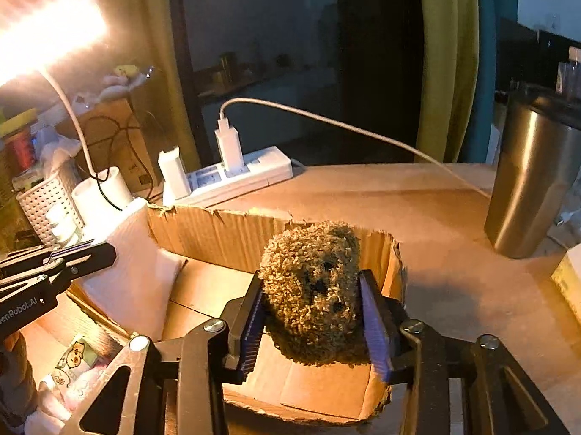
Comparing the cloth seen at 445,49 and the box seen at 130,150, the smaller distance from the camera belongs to the box.
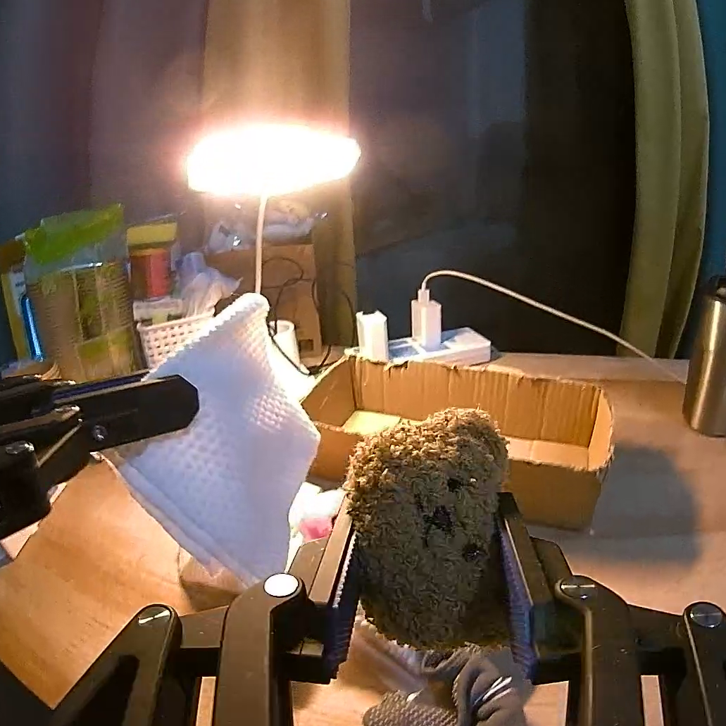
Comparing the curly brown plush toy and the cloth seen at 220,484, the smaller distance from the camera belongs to the curly brown plush toy.
